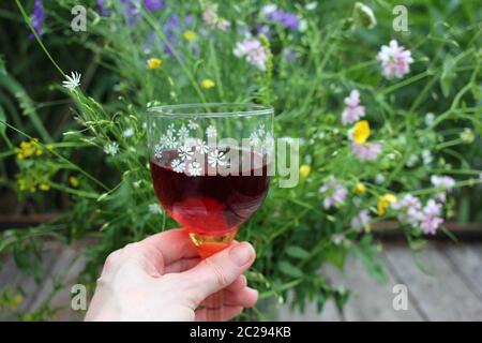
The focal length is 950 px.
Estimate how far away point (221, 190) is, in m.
0.50
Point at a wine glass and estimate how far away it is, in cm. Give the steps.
Position in the image: (211, 168)
Edges: (209, 104), (213, 318)
Apparent size = √((213 − 209)² + (318 − 104)²) = 214 px
Physical size ≈ 11.4 cm
Distance = focal length × physical size ÷ apparent size = 950 × 11.4 ÷ 214 = 50.6 cm
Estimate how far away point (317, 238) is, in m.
0.72
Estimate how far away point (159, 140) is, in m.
0.51
